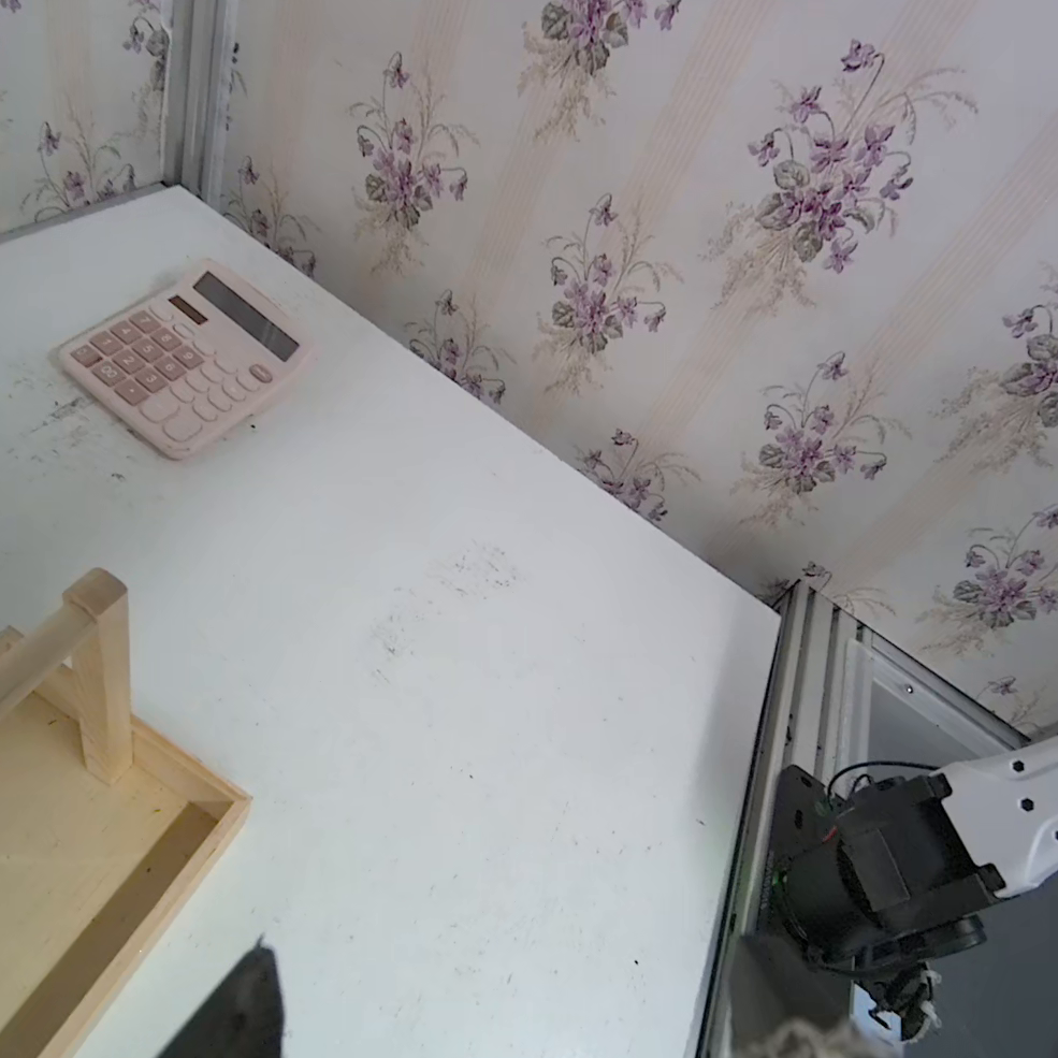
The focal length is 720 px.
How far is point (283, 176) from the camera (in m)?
0.718
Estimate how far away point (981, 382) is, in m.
0.578
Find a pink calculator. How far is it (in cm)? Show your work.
Location: (200, 353)
Endpoints: (113, 410), (270, 303)
Apparent size = √((270 − 113)² + (410 − 303)²) = 190 px
Real size ≈ 14.7 cm
Depth = focal length × real size ÷ apparent size = 720 × 14.7 ÷ 190 = 55.7 cm
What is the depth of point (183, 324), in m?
0.557
